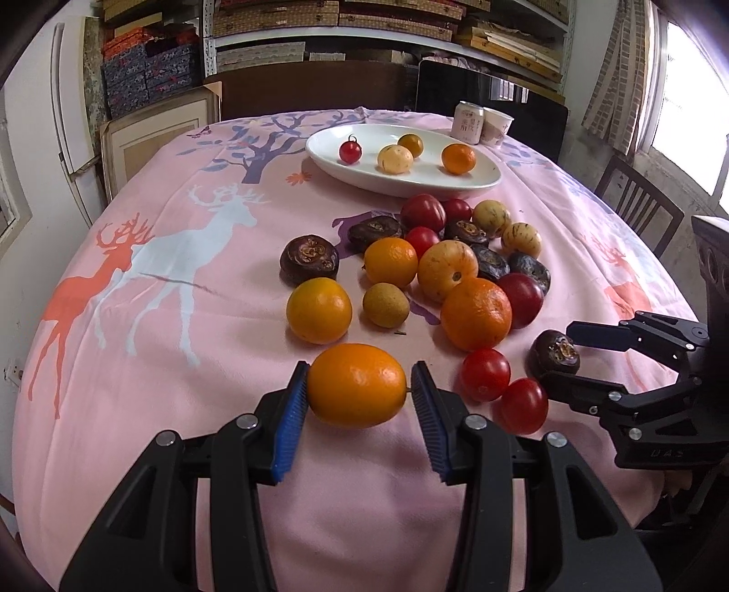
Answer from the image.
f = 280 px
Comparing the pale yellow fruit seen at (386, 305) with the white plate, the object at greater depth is the white plate.
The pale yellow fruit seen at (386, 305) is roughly 2.9 centimetres across.
